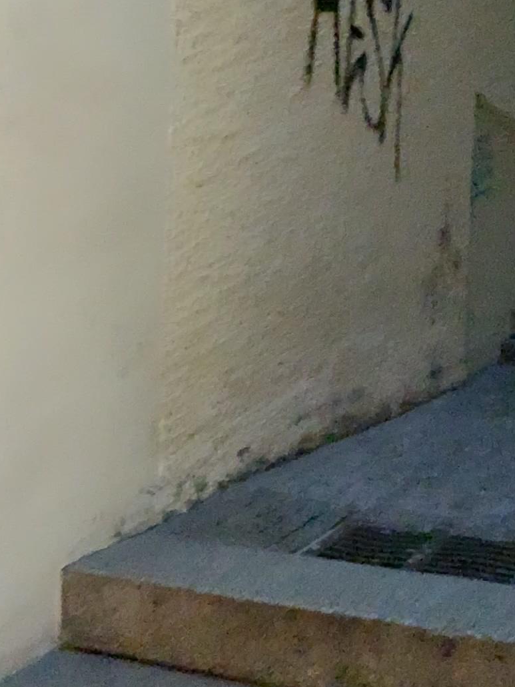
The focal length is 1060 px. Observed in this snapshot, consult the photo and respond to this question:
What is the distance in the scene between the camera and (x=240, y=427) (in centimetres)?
321

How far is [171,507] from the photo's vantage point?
9.32 ft

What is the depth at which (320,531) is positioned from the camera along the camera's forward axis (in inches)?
110

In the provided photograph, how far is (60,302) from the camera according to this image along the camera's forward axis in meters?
2.33

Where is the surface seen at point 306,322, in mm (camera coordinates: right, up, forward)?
(163, 73, 3622)

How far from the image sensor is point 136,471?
2.68 metres

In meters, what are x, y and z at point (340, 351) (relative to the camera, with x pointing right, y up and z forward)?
(0.31, -0.03, 3.96)

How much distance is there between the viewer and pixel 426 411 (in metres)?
4.78

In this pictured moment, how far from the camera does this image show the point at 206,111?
9.53ft

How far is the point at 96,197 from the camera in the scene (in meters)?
2.43

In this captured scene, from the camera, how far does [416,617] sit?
2.09 m
